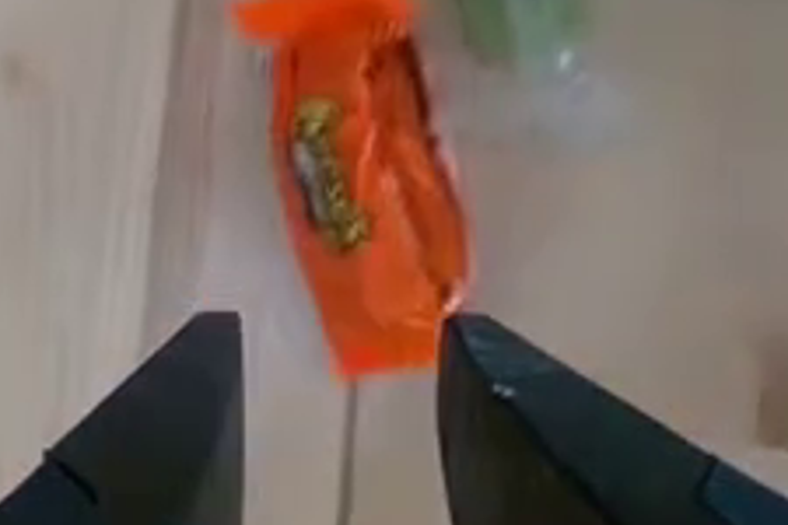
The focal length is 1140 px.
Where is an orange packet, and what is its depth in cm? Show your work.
Location: (372, 204)
Edge pixels: (283, 196), (443, 156)
Size in the image = sqrt((443 - 283)^2 + (196 - 156)^2) = 165 px
True size: about 3.3 cm
Distance from the camera = focal length * true size / size in the image = 1140 * 3.3 / 165 = 22.8 cm
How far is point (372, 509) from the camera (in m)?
0.224
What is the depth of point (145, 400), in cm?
8.5
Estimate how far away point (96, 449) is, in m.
0.077
